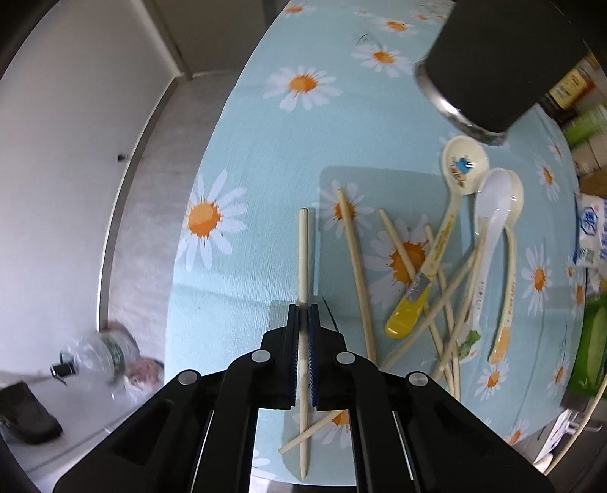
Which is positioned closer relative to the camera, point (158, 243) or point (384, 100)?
point (384, 100)

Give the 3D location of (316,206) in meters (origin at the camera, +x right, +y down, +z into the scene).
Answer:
(0.007, -0.029, 0.143)

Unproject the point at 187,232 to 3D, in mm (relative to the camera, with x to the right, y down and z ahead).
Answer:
(-78, -14, 142)

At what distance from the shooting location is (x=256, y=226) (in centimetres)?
14.2

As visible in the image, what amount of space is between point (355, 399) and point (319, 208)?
10.9 cm

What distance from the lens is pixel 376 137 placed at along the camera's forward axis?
5.90 inches

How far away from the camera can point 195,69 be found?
1108 mm

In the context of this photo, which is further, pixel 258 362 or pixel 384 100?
pixel 384 100

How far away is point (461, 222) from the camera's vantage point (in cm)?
14.2

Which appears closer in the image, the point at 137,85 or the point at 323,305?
the point at 323,305

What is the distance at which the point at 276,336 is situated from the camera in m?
0.096

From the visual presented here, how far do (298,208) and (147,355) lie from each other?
1.314 meters

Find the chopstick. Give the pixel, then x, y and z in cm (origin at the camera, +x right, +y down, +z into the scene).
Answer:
(302, 262), at (-0.1, 0.5, 13.5)

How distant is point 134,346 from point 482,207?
1438 millimetres

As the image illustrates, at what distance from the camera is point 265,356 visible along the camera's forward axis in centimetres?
8.0

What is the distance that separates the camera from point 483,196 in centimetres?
12.7

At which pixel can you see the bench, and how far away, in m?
(266, 125), 0.151 m

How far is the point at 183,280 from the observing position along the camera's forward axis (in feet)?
0.451

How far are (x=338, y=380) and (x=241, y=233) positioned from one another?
0.337 ft
